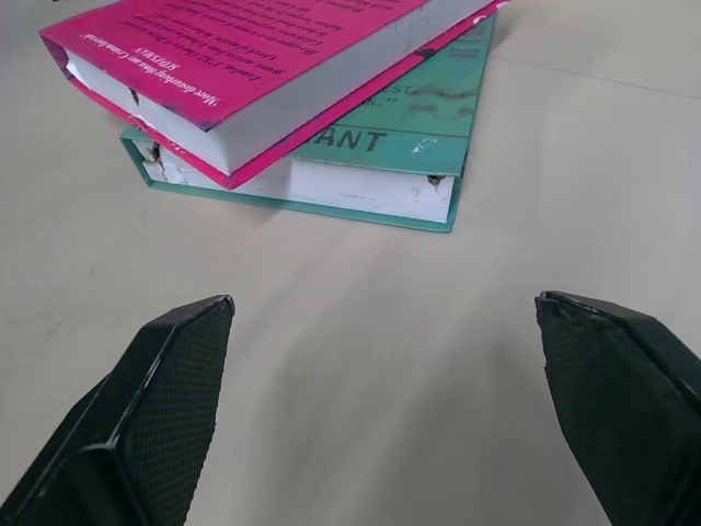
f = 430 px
- direct distance the surface at (x=82, y=64)–the surface at (x=167, y=112): 76 mm.
- distance from camera to the surface at (x=82, y=64): 198 mm.
- the surface at (x=167, y=112) z-depth: 160 mm.
- which nearer the surface at (x=397, y=45) vs the surface at (x=284, y=362): The surface at (x=284, y=362).
- the surface at (x=288, y=436) to the surface at (x=397, y=45) dist: 180 mm.
- the surface at (x=482, y=20) camera range: 250 mm.
- the surface at (x=288, y=436) or the surface at (x=659, y=496) in front: The surface at (x=659, y=496).
